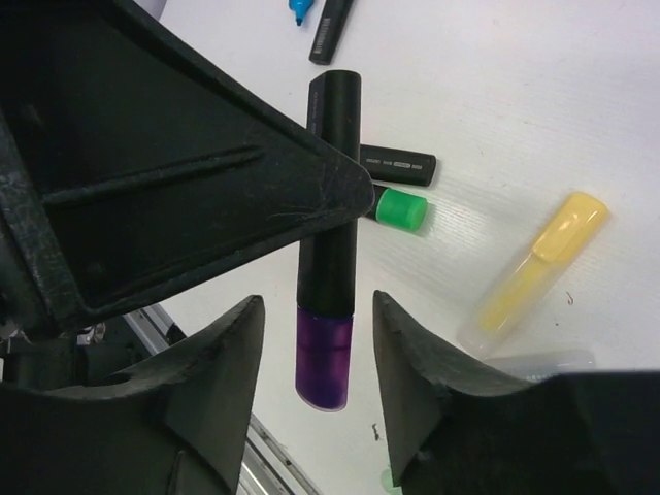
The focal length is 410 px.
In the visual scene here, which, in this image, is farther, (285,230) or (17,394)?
(285,230)

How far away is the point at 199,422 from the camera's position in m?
0.078

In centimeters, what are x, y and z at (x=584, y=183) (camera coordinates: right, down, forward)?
(15.1, -4.0, 24.1)

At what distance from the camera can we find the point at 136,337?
19.12 inches

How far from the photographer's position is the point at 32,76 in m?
0.076

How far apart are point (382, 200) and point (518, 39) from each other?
14.3 centimetres

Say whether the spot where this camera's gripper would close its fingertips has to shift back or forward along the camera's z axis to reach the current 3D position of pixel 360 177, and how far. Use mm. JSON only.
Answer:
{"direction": "back", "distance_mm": 31}

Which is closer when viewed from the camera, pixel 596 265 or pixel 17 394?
pixel 17 394

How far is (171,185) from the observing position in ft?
0.295

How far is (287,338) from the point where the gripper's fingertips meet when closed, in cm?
22.1

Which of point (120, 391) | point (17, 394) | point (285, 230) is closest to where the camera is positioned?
point (17, 394)

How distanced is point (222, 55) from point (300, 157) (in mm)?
446

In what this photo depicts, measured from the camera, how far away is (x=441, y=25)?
31.4 centimetres

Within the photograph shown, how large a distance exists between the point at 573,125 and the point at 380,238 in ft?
0.488

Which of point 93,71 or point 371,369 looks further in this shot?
point 371,369

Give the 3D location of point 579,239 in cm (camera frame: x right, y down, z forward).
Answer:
(13.9, -0.6, 22.7)

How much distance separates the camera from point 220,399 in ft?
0.302

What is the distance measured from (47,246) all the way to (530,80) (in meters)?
0.291

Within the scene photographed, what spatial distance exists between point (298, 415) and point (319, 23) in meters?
0.352

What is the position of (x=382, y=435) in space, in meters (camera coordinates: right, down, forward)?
(0.036, 0.134, 0.293)

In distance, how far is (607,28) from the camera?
0.805ft

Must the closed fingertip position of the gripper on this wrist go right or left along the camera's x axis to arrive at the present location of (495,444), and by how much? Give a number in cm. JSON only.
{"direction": "right", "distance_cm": 2.4}

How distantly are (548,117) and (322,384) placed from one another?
23.1cm

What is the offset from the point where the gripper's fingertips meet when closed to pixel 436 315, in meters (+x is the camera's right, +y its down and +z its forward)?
(0.078, 0.026, 0.134)

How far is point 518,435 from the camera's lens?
4.1 cm

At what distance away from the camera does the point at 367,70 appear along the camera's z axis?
0.351 m

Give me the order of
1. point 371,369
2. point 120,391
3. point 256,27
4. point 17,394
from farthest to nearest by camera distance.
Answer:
point 256,27 → point 371,369 → point 120,391 → point 17,394
